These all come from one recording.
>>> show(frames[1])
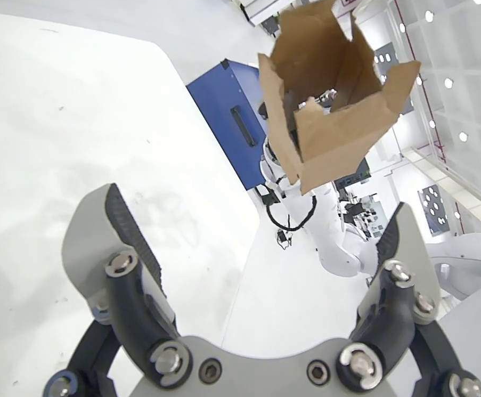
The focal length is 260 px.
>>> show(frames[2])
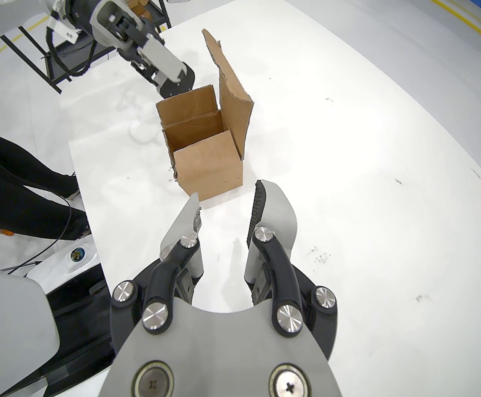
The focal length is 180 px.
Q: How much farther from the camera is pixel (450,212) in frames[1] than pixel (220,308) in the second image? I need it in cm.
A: 569.6
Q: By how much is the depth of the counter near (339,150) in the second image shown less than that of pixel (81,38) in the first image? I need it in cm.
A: 16.9
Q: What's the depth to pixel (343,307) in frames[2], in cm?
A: 22.4
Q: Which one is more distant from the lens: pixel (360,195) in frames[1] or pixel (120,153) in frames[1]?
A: pixel (360,195) in frames[1]
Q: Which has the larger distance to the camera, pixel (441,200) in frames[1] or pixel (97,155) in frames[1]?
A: pixel (441,200) in frames[1]
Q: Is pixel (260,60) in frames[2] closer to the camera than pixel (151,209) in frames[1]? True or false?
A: True
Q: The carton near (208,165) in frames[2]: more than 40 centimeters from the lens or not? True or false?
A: False
